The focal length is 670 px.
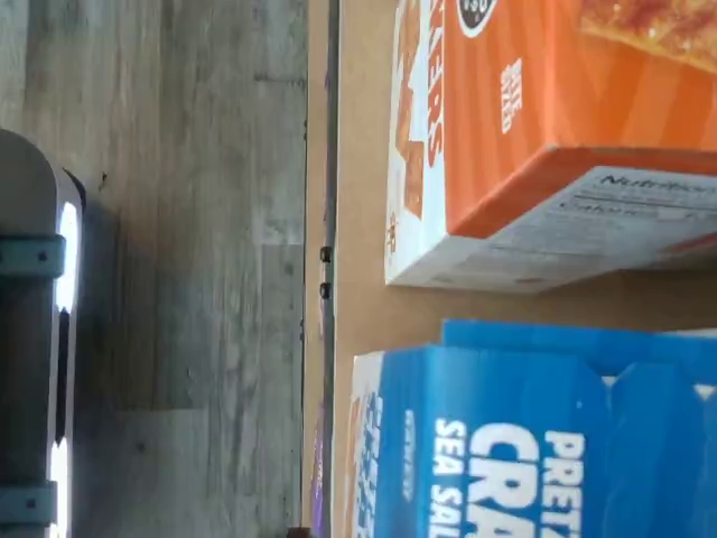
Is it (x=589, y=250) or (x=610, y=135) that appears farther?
(x=589, y=250)

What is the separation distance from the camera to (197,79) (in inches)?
41.84

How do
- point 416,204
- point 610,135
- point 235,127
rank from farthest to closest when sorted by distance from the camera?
point 235,127
point 416,204
point 610,135

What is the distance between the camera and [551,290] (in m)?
0.323

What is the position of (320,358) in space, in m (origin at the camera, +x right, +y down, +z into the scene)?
(-0.067, 0.109, 0.960)

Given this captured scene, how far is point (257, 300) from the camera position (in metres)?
1.030

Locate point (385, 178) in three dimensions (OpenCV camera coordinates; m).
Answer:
(0.009, -0.050, 0.328)

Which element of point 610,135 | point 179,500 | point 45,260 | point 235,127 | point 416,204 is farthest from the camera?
point 235,127

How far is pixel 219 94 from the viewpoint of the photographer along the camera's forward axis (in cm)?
106.4

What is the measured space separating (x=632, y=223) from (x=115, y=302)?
947 mm

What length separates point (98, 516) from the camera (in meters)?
0.966

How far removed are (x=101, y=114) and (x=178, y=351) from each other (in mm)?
380

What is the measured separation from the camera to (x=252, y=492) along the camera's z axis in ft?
3.262

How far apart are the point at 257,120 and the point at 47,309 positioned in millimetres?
501

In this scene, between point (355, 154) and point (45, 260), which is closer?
point (355, 154)

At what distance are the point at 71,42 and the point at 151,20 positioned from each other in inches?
4.96

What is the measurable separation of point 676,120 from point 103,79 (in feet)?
3.521

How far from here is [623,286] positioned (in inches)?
12.74

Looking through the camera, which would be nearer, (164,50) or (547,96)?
(547,96)

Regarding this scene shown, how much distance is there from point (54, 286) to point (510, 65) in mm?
639

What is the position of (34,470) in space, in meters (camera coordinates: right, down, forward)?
(-0.322, 0.182, 0.656)

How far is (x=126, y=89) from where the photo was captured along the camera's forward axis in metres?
1.047

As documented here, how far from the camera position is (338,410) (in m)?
0.314
